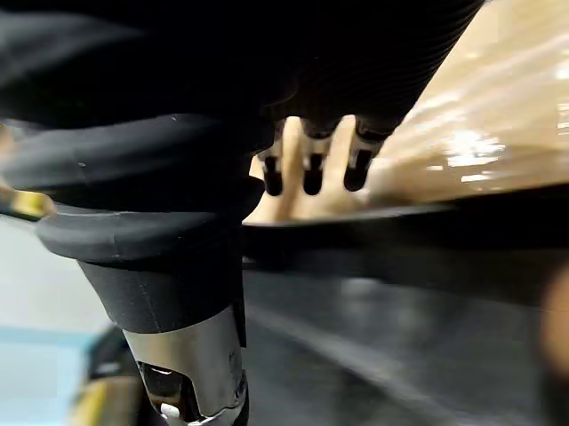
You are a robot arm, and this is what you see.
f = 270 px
### Point (x=524, y=398) vs point (x=136, y=230): how much deeper into the scene is the first? Give it in centimetres.
5.5 centimetres

### dist point (x=181, y=324) to point (x=491, y=405)? Give it in centimetres.
14.6 centimetres

### I'm wondering how far point (x=500, y=64) is from point (x=136, y=230). Give it in centimetres.
19.7 centimetres

### What distance separates point (x=181, y=324) from the camera? Give it in centimetres.
7.9 centimetres

### quick check: point (x=491, y=405) or point (x=500, y=64) closer to cam?
point (x=491, y=405)

### Please report the distance between the lens and point (x=516, y=42). Give it in centimetres.
14.1 centimetres

### Quick one: depth of point (x=424, y=158)? Give it in centimetres.
16.5 centimetres

